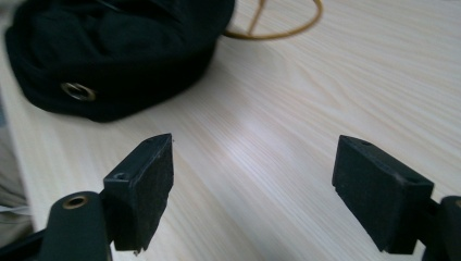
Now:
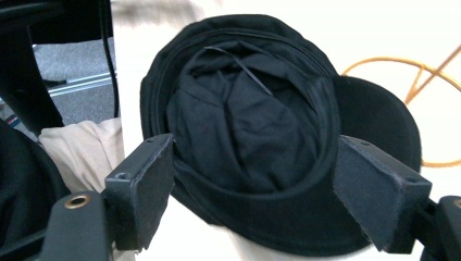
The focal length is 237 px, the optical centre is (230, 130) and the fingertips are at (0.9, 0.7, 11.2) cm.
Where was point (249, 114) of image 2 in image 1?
[117, 33]
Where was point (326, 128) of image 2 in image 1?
[190, 32]
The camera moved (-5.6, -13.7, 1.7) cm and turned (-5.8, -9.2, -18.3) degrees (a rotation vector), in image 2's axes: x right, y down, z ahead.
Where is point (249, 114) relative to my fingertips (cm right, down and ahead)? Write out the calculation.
Same point in image 1: (117, 33)
Lens distortion: small
With the camera's turn undone = (117, 33) rotated by (5.8, 9.2, 18.3) degrees = (195, -15)
Shift in y = -15 − 114 = -129 px
Pixels from centre = -15 − 130 = -145 px
Depth = (focal length × move down − pixels from centre × move ahead) ÷ shift = (237 × (-13.7) − (-145) × 1.7) ÷ (-129) = (-3246.9 − (-246.5)) ÷ (-129) = -3000.4 ÷ (-129) = 23.3 cm
Right of the camera = (x − centre x) × depth ÷ focal length = (249 − 230) × 23.3 ÷ 237 = 1.9 cm
Down from the camera = (y − centre y) × depth ÷ focal length = (114 − 130) × 23.3 ÷ 237 = -1.6 cm
From the fingertips = (right, down, depth) − fingertips = (1.9, -1.6, 23.3) − (0.9, 0.7, 11.2) = (1.0, -2.3, 12.1) cm
Between the fingers? no
